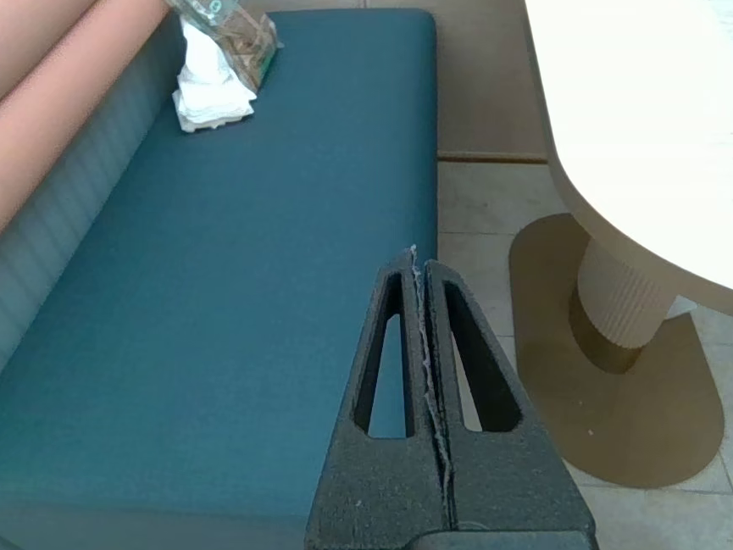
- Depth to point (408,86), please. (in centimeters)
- About 103.7 cm
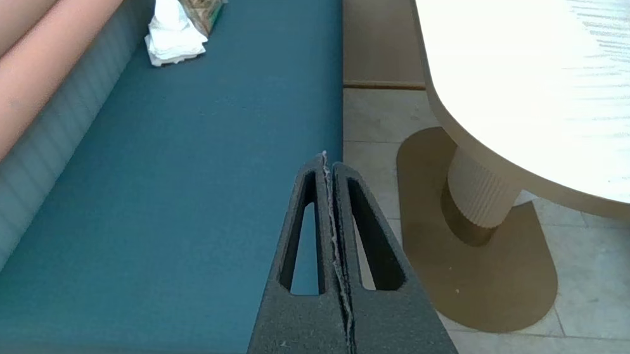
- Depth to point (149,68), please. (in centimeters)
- About 92.6 cm
